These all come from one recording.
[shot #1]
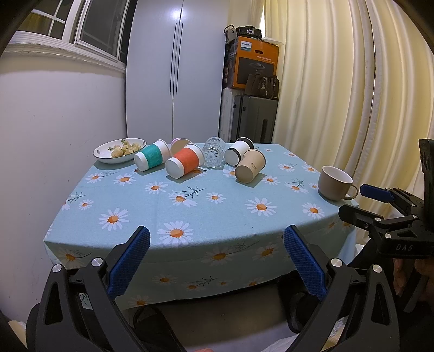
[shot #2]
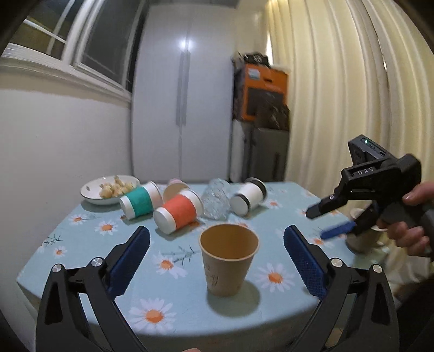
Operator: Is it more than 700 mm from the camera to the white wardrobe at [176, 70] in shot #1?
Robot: Yes
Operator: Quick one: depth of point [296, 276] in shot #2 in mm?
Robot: Relative to the camera, point [296, 276] in shot #2 sits at a depth of 219 mm.
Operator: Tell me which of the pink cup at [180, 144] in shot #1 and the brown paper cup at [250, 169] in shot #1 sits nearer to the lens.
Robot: Between the pink cup at [180, 144] in shot #1 and the brown paper cup at [250, 169] in shot #1, the one that comes first in depth is the brown paper cup.
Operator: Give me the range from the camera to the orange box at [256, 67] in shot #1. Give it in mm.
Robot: The orange box at [256, 67] in shot #1 has a depth from the camera of 1255 mm.
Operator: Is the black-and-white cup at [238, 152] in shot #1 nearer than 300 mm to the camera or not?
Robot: No
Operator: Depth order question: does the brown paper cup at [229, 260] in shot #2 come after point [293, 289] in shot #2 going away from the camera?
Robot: No
